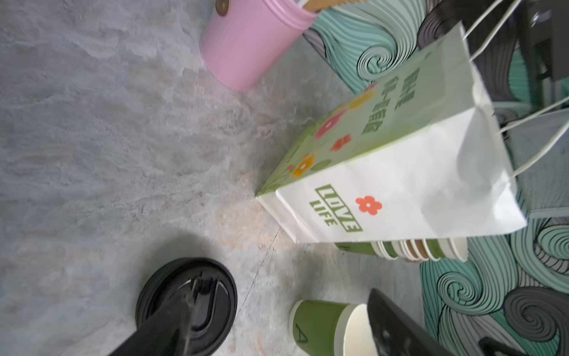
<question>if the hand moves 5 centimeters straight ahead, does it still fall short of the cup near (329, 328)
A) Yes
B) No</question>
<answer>A</answer>
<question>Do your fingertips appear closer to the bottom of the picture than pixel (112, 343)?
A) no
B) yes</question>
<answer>A</answer>
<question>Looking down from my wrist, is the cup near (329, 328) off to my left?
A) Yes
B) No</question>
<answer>B</answer>
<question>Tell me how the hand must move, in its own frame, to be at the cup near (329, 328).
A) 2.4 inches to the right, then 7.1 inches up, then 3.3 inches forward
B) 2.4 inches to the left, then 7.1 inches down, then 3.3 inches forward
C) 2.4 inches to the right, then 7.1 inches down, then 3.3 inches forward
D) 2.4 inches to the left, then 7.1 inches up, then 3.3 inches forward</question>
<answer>C</answer>
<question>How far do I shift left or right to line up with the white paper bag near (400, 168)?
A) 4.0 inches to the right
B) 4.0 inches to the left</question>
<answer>A</answer>
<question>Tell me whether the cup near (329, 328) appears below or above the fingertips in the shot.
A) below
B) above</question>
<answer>A</answer>
